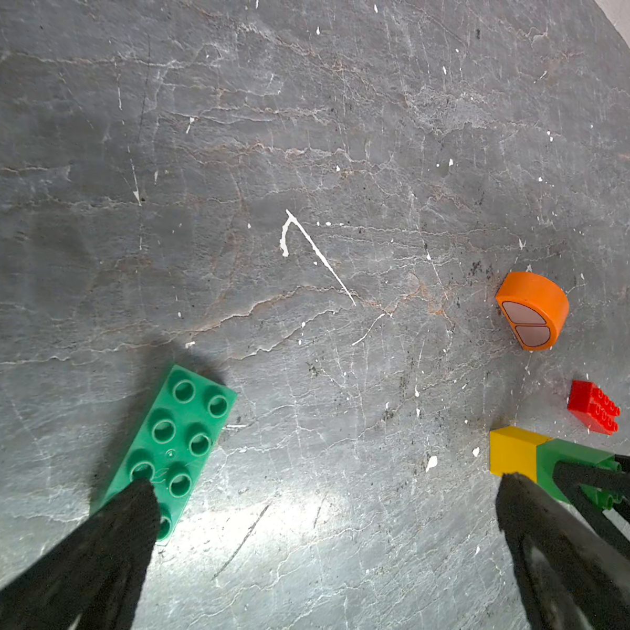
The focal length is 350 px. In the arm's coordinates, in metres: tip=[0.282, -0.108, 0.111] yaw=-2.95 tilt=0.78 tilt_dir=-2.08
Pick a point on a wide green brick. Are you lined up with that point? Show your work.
Wide green brick: at (174, 447)
Where the gripper would land, going straight down: (225, 426)
Error right in the picture ≈ -0.027 m
Error up in the picture ≈ -0.001 m
Picture right, in the arm's axes = (cos(yaw), sin(yaw)) = (cos(-2.95), sin(-2.95)) = (-0.982, -0.190)
Picture up, in the arm's axes = (-sin(yaw), cos(yaw)) = (0.190, -0.982)
Move = error right × picture right + error up × picture up = -0.027 × (-0.982, -0.190) + (-0.001) × (0.190, -0.982) = (0.026, 0.006) m
Goal = tip + move = (0.282, -0.108) + (0.026, 0.006) = (0.308, -0.102) m
Length of the move = √(0.026² + 0.006²) = 0.027 m
Lined up (within 0.02 m)? 0.027 ≥ 0.02, so no
